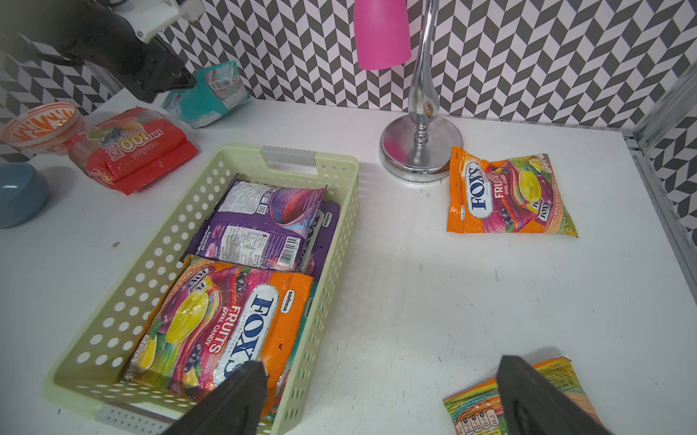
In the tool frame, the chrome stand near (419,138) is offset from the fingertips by 89 millimeters to the right, 27 millimeters up and 389 millimeters forward.
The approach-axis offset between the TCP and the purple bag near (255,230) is 218 millimeters.
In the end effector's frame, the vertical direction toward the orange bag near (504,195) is down.
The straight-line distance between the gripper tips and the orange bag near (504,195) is 337 millimeters.
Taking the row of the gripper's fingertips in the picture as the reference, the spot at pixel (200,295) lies above it.
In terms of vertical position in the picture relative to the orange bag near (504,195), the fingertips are further down.
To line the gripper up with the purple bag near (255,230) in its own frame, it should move 149 millimeters to the left and 57 millimeters down.
